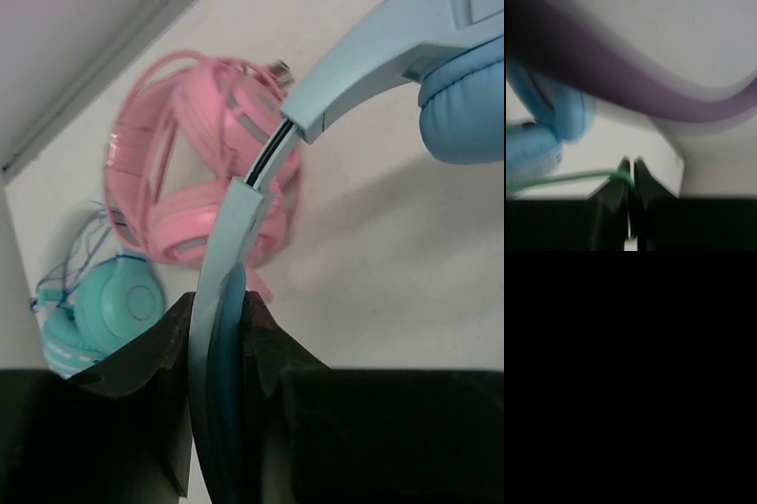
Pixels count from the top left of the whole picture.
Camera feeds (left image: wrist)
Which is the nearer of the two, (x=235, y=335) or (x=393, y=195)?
(x=235, y=335)

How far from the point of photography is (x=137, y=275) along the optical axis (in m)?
0.385

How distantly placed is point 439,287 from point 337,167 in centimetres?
11.5

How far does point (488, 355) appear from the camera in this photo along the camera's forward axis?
0.884 ft

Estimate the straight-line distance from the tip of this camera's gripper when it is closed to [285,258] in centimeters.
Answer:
20.1

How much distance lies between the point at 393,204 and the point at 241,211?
0.227 meters

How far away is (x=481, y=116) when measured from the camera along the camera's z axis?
0.344 feet

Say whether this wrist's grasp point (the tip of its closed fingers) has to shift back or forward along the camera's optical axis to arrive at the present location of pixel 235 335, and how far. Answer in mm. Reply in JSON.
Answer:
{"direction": "back", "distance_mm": 41}

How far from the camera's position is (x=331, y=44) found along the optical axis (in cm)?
32.2

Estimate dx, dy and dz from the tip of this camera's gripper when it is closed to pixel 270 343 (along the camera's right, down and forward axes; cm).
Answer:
(1.6, 0.3, -5.4)

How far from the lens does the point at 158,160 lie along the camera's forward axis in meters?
0.314

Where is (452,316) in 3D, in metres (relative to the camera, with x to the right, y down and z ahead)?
(0.135, 0.044, 0.281)

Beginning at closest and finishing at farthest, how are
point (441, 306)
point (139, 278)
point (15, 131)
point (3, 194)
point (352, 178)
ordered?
point (441, 306), point (352, 178), point (139, 278), point (15, 131), point (3, 194)

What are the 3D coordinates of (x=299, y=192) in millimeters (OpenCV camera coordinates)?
(38, -48, 337)

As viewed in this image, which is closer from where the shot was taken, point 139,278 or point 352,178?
point 352,178

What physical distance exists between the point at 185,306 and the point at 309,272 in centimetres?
21.7

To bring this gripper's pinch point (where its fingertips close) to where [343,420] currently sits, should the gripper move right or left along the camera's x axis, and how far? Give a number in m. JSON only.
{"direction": "right", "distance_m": 0.019}

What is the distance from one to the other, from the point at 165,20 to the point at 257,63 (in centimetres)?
13.8

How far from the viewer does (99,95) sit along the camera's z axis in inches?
18.42

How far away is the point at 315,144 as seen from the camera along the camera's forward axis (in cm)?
33.0

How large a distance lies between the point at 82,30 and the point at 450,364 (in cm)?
50.3

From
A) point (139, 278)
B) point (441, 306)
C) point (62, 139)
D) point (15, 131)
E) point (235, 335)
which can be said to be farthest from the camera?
point (15, 131)

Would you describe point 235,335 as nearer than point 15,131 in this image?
Yes

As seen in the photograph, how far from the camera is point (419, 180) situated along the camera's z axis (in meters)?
0.290

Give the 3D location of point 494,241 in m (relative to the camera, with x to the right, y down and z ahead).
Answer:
(0.156, -0.006, 0.267)

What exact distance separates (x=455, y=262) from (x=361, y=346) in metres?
0.090

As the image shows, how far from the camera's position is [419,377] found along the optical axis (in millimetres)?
34
